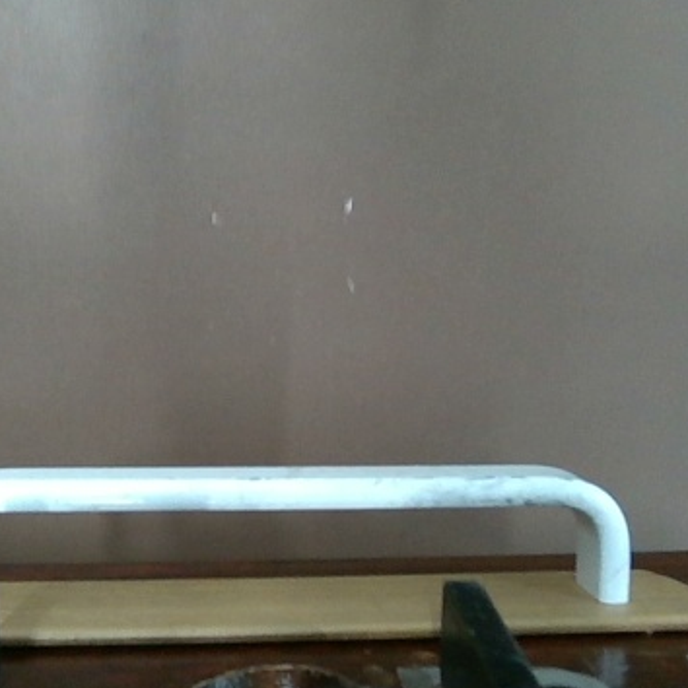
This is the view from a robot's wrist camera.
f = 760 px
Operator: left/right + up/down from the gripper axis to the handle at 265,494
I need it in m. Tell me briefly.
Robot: Approximately 0.009 m to the right and 0.020 m up.
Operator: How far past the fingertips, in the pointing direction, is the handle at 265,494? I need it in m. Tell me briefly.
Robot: About 0.029 m, forward only.
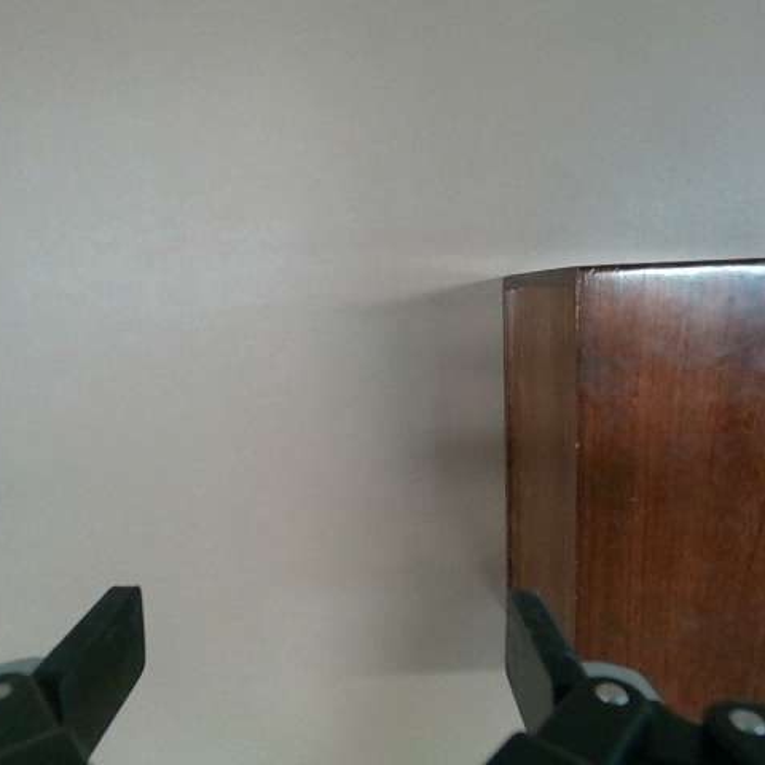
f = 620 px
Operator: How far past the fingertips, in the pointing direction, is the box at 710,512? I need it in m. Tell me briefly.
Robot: About 0.238 m, forward only.
